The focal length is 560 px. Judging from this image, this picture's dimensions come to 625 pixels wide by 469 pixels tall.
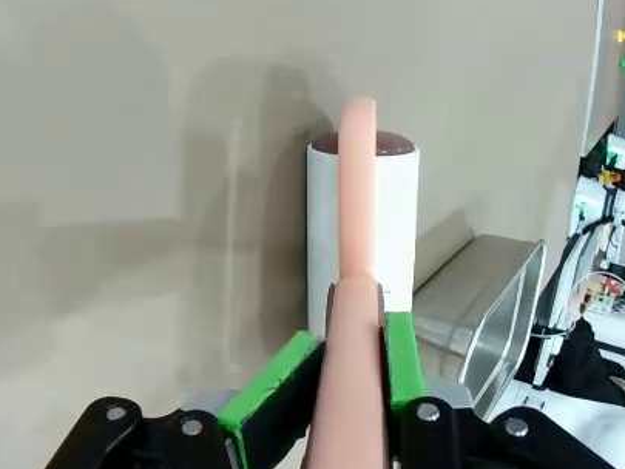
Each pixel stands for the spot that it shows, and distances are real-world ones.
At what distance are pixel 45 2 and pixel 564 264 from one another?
1.920m

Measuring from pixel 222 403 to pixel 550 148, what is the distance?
59.5 centimetres

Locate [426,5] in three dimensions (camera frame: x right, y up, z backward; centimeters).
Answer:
(6.1, 12.4, -28.2)

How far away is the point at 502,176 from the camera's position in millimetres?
467

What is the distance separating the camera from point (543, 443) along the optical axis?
0.320 ft

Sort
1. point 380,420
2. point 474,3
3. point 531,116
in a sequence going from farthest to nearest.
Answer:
1. point 531,116
2. point 474,3
3. point 380,420

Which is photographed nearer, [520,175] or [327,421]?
[327,421]

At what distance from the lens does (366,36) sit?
9.51 inches

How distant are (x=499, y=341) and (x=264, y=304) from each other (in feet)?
1.016

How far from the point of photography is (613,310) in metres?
3.937

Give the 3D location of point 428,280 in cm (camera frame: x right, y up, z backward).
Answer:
(7.9, -3.2, -37.8)

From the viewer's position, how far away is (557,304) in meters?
1.829

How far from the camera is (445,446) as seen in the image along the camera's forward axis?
0.096 meters

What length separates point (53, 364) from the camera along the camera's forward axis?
151 mm

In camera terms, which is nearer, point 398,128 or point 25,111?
point 25,111

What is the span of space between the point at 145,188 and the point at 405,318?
86 mm

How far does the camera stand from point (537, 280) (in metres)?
0.443

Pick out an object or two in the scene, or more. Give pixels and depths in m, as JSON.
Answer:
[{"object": "roller", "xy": [360, 207], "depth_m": 0.166}, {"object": "table", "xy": [81, 51], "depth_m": 0.134}]
